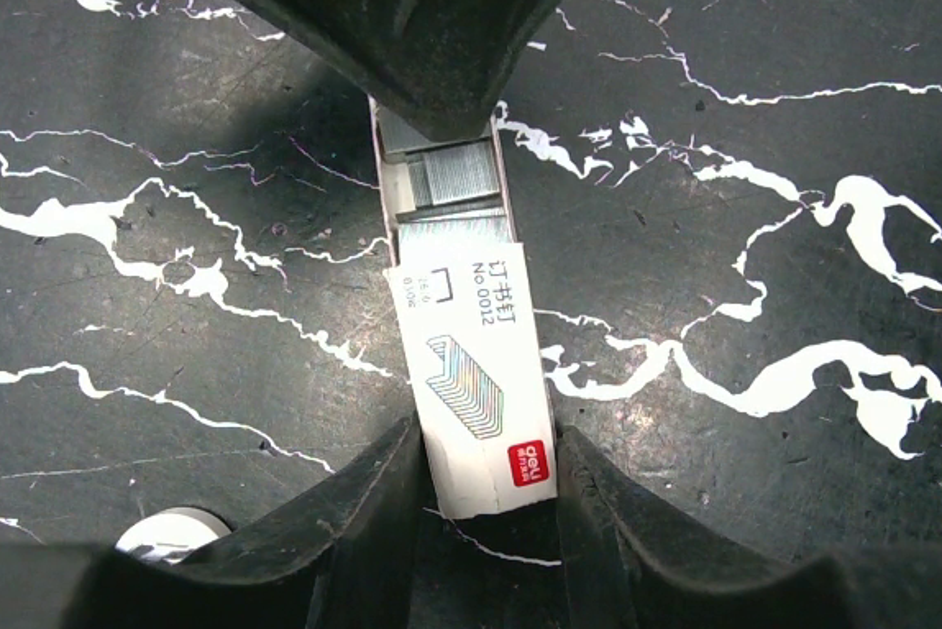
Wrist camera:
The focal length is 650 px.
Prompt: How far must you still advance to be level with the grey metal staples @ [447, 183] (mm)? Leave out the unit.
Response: 41

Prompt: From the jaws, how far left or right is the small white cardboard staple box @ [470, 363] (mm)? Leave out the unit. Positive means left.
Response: 3

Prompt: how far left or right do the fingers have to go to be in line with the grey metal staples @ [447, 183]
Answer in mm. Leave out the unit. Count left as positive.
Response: 9

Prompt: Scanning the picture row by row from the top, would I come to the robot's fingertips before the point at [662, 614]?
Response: yes

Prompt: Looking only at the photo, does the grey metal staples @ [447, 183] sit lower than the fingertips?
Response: no

